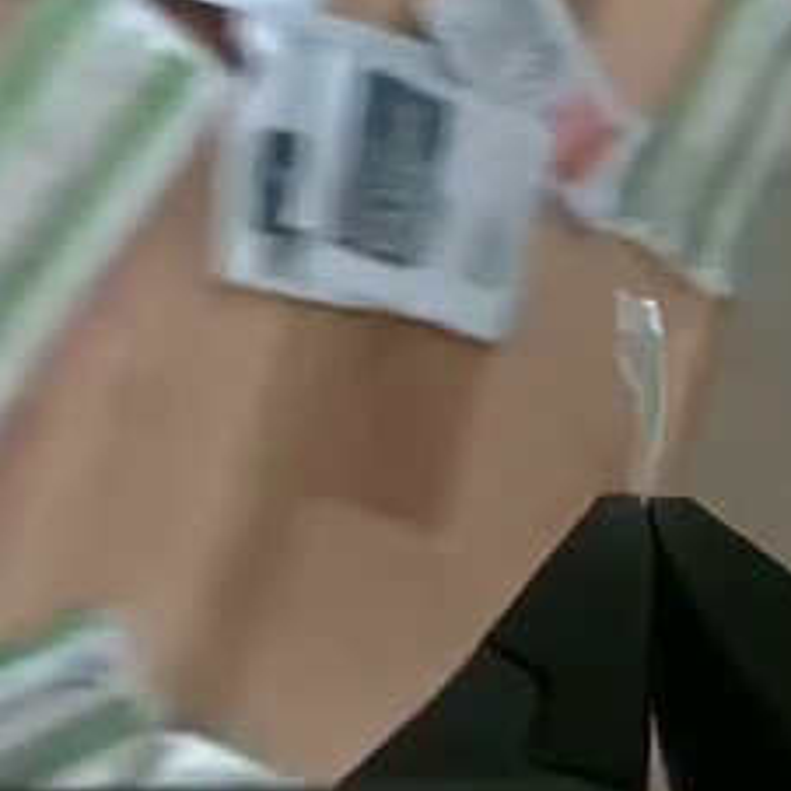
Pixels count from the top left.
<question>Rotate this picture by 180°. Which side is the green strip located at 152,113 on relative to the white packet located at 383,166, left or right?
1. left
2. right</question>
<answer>2.</answer>
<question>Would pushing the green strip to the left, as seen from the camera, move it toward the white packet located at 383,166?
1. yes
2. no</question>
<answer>2.</answer>
